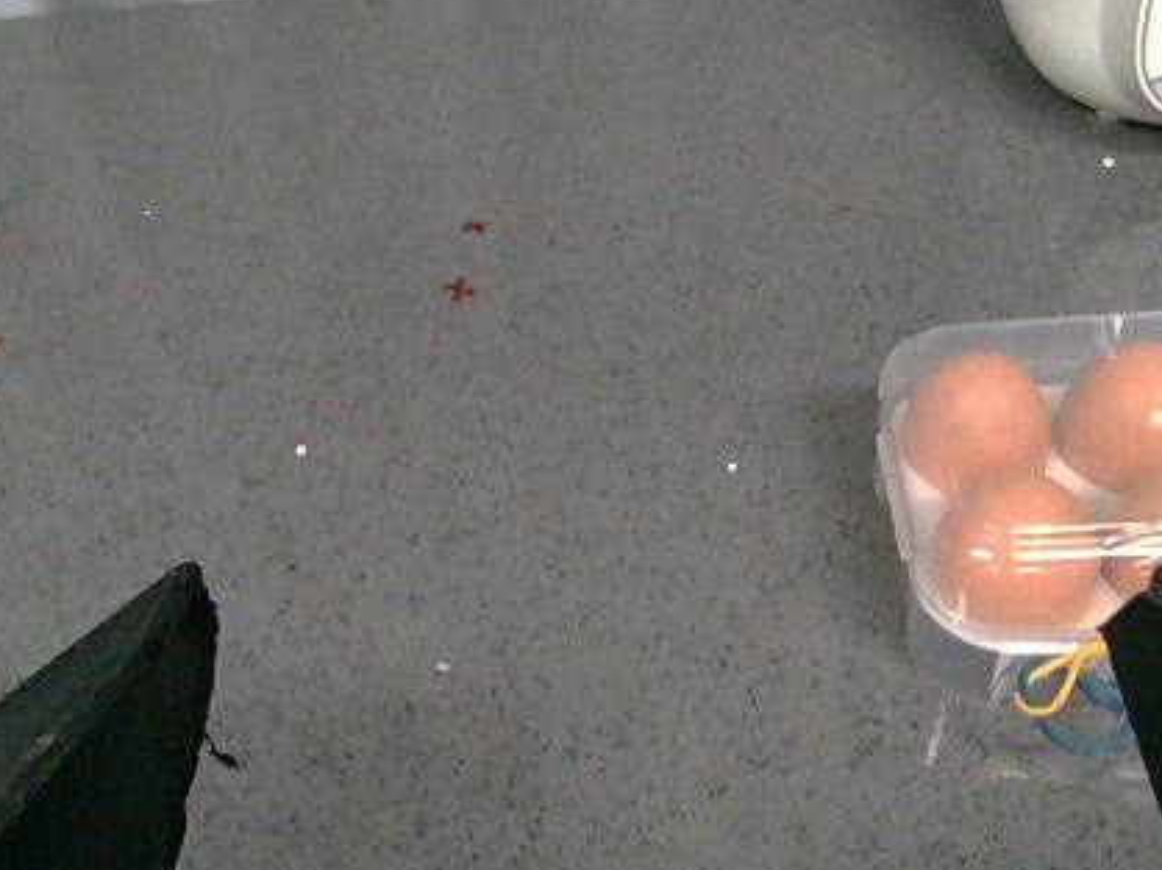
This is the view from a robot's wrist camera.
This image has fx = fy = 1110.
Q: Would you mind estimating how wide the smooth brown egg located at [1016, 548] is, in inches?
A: Looks like 1.5 inches.
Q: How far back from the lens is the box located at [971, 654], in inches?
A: The depth is 11.6 inches.
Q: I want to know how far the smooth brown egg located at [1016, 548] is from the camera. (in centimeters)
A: Close to 27.7 centimeters.
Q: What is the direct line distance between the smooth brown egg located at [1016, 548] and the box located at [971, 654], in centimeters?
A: Around 3.5 centimeters, point to point.
